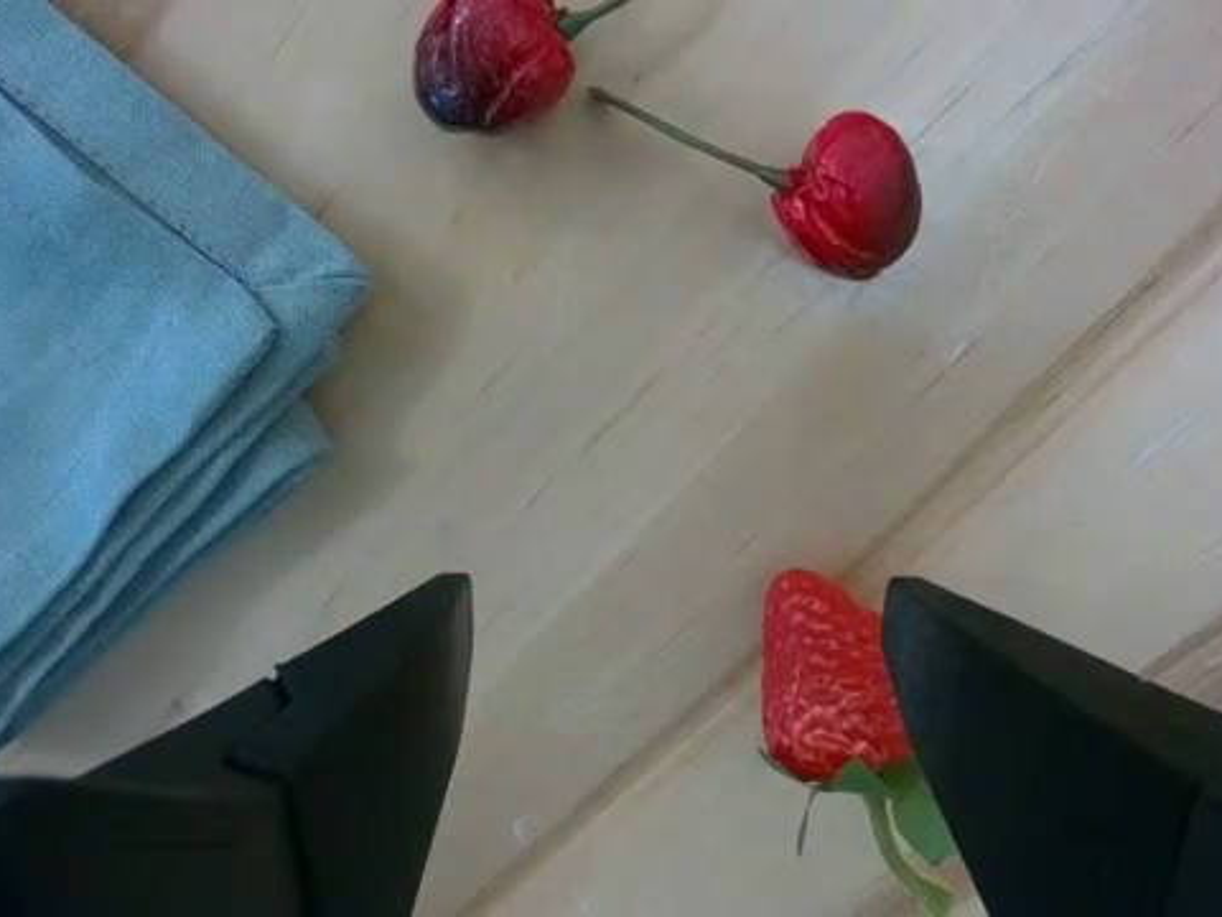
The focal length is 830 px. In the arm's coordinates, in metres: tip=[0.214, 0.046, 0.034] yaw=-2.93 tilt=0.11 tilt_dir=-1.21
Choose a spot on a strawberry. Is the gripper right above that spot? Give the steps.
Strawberry: pixel (815, 673)
Going straight down, the gripper lands at: (667, 523)
Gap right in the picture ≈ 0.023 m
Gap up in the picture ≈ -0.018 m
Picture right, in the arm's axes = (cos(yaw), sin(yaw)) = (cos(-2.93), sin(-2.93)) = (-0.978, -0.210)
Picture up, in the arm's axes = (-sin(yaw), cos(yaw)) = (0.210, -0.978)
Move = gap right * picture right + gap up * picture up = 0.023 * (-0.978, -0.210) + (-0.018) * (0.210, -0.978) = (-0.026, 0.013) m
Goal = tip + move = (0.214, 0.046) + (-0.026, 0.013) = (0.188, 0.059) m
Length of the move = sqrt((-0.026)^2 + 0.013^2) = 0.029 m
Lined up (within 0.02 m)? 0.029 >= 0.02, so no
